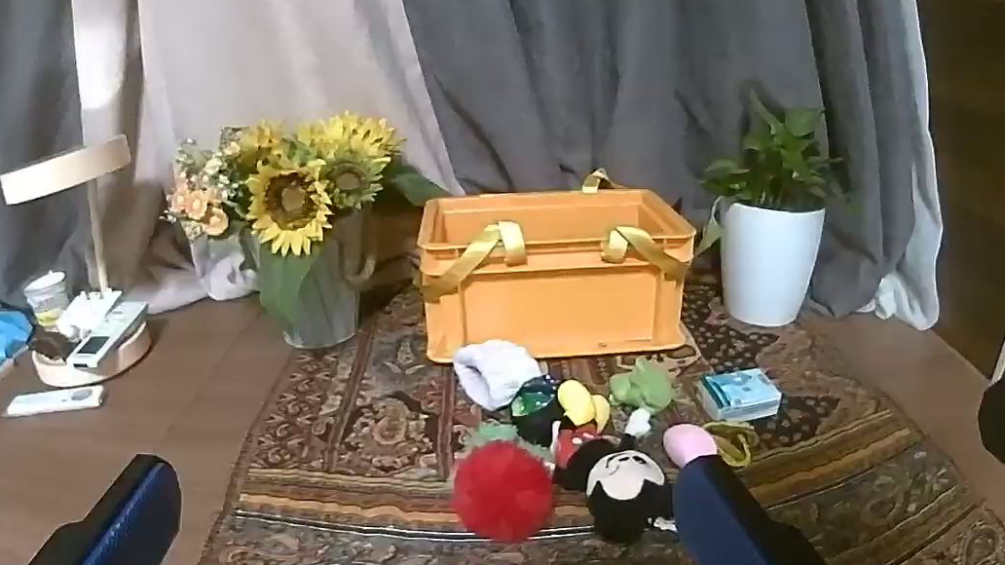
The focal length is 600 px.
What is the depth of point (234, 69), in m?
0.730
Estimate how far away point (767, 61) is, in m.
0.631
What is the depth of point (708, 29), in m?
0.682
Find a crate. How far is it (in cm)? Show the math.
Location: (551, 276)
Edge pixels: (416, 281), (693, 260)
Size in the image = √((693 - 416)² + (281 - 260)²) = 278 px
True size ≈ 29.6 cm
Distance = focal length × true size / size in the image = 600 × 29.6 / 278 = 63.9 cm
